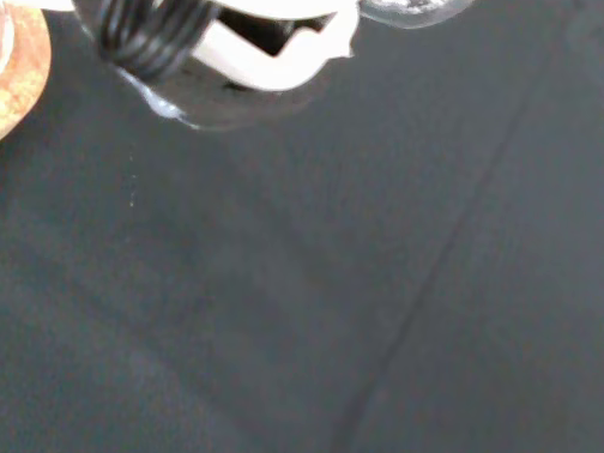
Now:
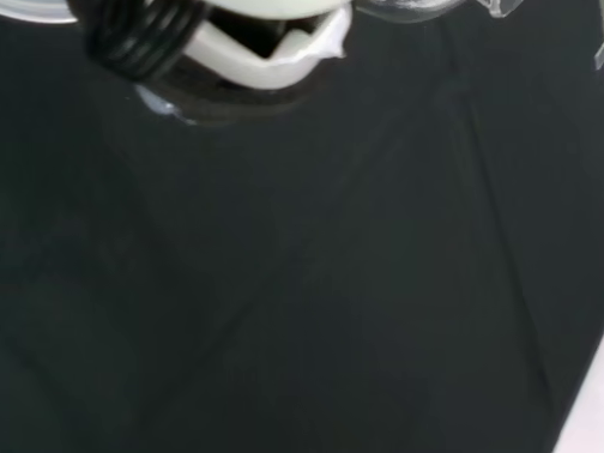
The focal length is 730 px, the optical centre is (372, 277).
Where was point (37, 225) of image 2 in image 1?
[193, 264]
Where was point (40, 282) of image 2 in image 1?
[208, 318]
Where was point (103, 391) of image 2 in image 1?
[293, 414]
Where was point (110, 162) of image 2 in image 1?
[247, 188]
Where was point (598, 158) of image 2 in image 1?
out of view
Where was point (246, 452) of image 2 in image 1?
out of view
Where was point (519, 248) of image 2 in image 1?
out of view
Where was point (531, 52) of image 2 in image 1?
out of view
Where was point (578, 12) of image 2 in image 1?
out of view
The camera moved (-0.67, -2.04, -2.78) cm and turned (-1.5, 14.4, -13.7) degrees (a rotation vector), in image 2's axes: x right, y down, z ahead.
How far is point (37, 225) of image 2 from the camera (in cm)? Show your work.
In image 1: (193, 264)
Lens distortion: small
With the camera's turn undone = (193, 264) rotated by (1.5, -14.4, 13.7) degrees = (-6, 173)
Shift in y = 173 - 225 = -52 px
Pixels from centre = 173 - 277 = -104 px
Depth = (focal length * move down - pixels from centre * move ahead) / shift = (730 * (-2.04) - (-104) * (-2.78)) / (-52) = (-1489.2 - 289.12) / (-52) = -1778.32 / (-52) = 34.2 cm
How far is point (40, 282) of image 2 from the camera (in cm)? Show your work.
In image 1: (208, 318)
Lens distortion: small
With the camera's turn undone = (208, 318) rotated by (1.5, -14.4, 13.7) degrees = (-2, 235)
Shift in y = 235 - 282 = -47 px
Pixels from centre = 235 - 277 = -42 px
Depth = (focal length * move down - pixels from centre * move ahead) / shift = (730 * (-2.04) - (-42) * (-2.78)) / (-47) = (-1489.2 - 116.76) / (-47) = -1605.96 / (-47) = 34.2 cm
